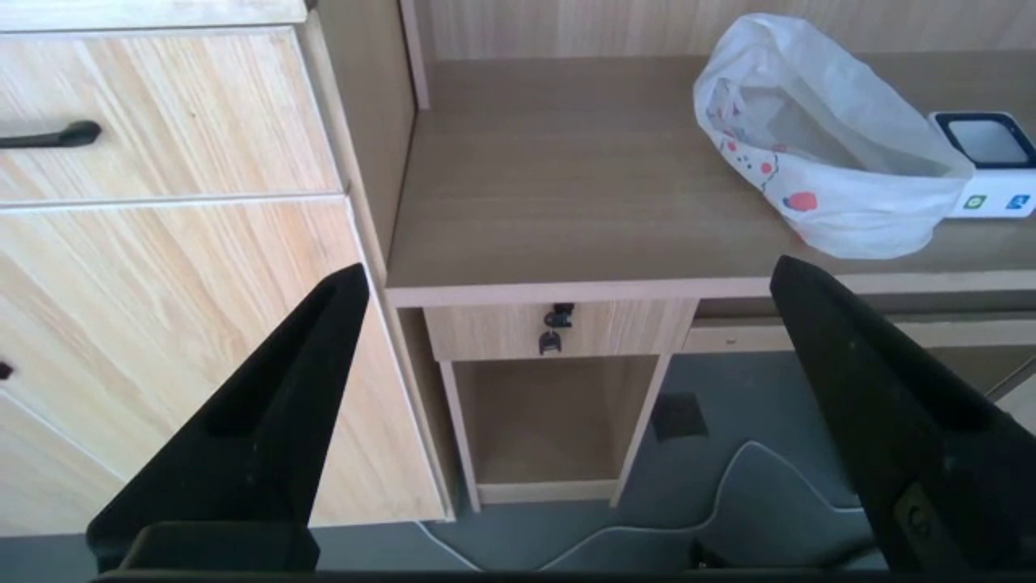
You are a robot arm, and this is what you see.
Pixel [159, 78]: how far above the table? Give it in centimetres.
21.2 cm

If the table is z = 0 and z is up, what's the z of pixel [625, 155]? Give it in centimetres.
0.0 cm

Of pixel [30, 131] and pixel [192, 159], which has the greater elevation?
pixel [30, 131]

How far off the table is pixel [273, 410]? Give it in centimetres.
31.5 cm

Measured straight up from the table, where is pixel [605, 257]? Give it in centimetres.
0.0 cm

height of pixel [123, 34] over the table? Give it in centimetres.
24.0 cm

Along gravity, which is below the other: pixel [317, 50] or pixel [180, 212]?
pixel [180, 212]

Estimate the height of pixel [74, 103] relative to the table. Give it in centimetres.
19.6 cm

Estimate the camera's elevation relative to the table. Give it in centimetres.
39.4 cm

